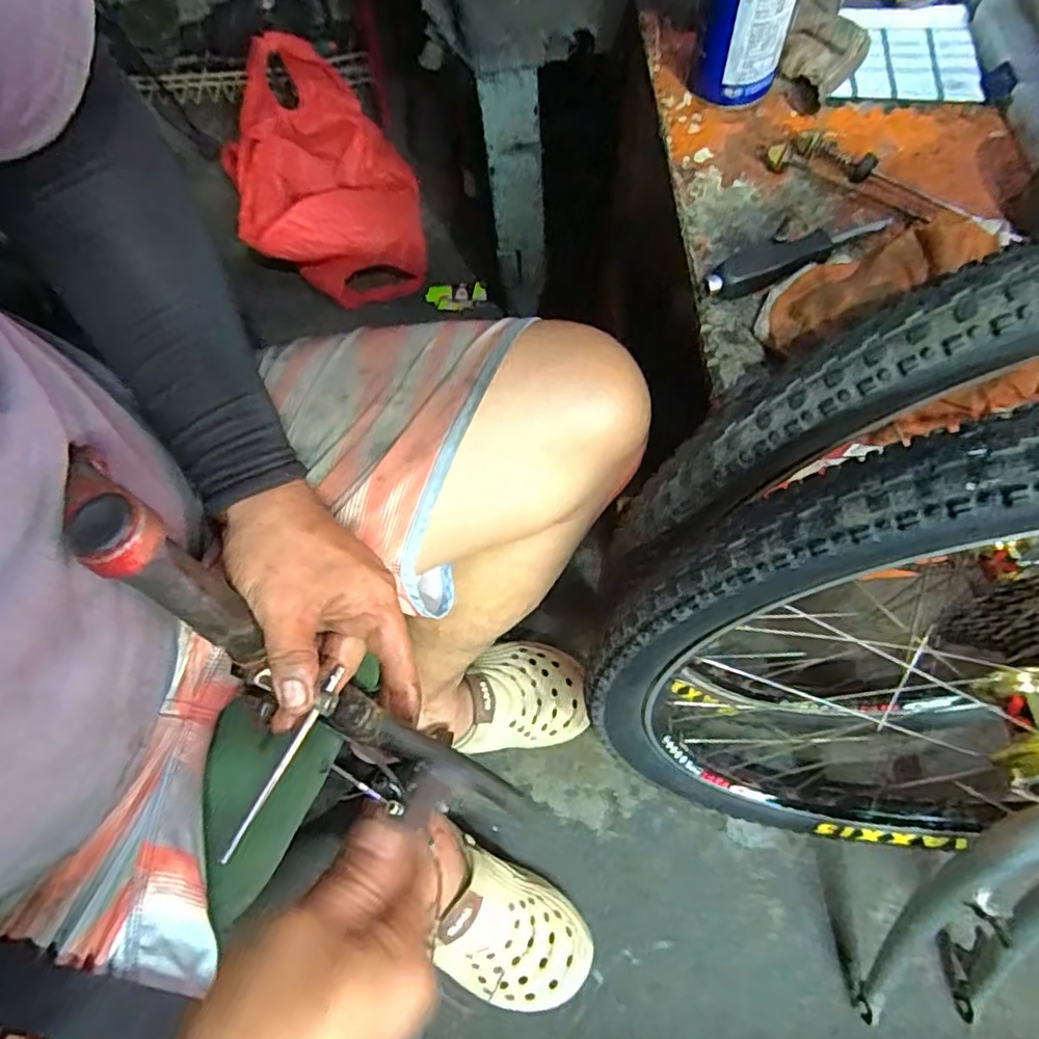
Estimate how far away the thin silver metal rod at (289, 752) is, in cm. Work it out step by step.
Edges: (342, 667), (226, 864)
Actual size parallel to the image plane: about 12.5 cm
Size in the image = sqrt((342 - 226)^2 + (864 - 667)^2) = 229 px
Focal length: about 650 px
Depth = focal length * actual size / size in the image = 650 * 12.5 / 229 = 35.5 cm
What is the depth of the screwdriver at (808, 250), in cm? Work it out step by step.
Edges: (711, 296), (892, 217)
Actual size parallel to the image plane: about 13.6 cm
Size in the image = sqrt((892 - 711)^2 + (296 - 217)^2) = 197 px
Depth = focal length * actual size / size in the image = 650 * 13.6 / 197 = 44.9 cm
